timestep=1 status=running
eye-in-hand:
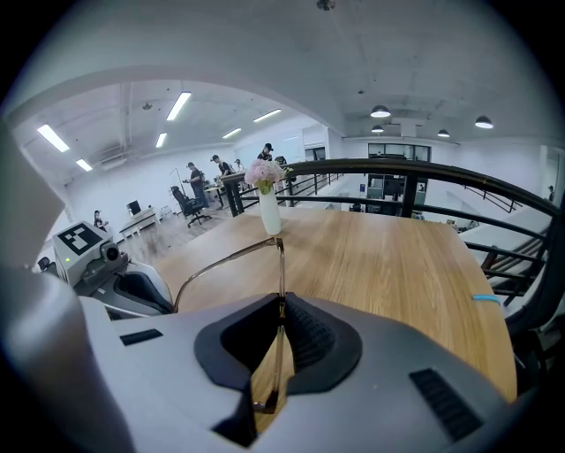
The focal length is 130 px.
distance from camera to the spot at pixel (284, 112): 376cm
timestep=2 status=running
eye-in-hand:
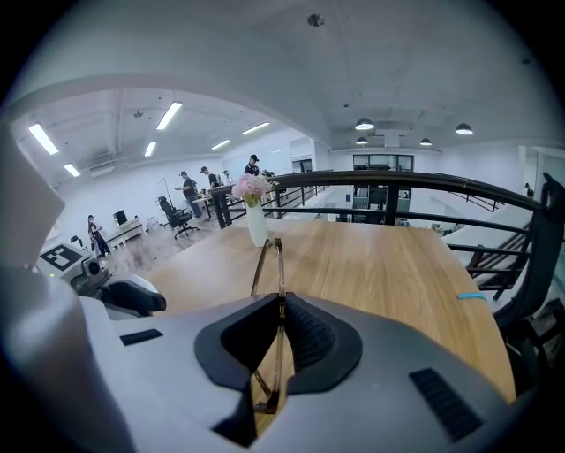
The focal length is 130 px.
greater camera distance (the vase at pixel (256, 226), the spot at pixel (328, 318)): The vase at pixel (256, 226)
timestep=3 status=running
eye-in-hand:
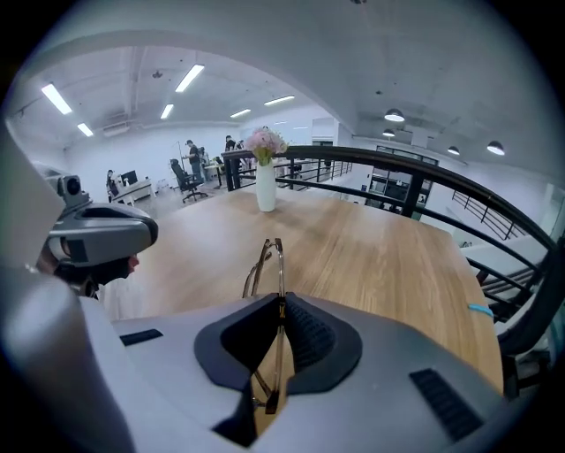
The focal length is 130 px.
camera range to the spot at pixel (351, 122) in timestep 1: 407cm
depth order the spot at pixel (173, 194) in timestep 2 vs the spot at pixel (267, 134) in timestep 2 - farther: The spot at pixel (267, 134) in timestep 2
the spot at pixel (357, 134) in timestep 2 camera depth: 424cm
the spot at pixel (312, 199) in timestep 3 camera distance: 63cm
